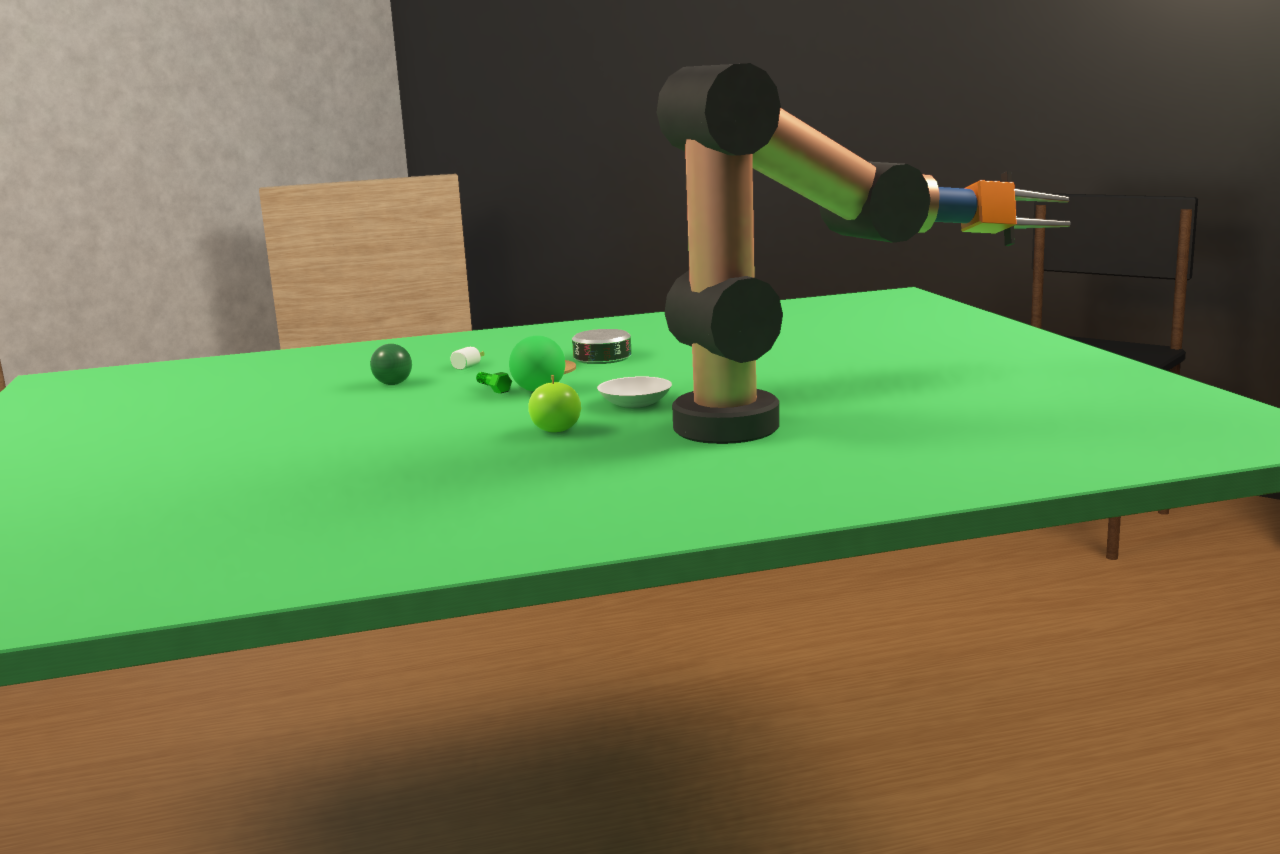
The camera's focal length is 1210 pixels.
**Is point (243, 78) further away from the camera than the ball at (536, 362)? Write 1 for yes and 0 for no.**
1

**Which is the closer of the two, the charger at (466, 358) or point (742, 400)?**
Point (742, 400).

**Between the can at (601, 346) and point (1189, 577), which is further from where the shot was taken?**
Point (1189, 577).

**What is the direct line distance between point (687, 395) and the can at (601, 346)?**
1 foot.

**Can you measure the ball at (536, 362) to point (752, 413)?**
1 foot.

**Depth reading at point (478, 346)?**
6 feet.

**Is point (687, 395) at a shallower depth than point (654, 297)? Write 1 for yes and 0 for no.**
1

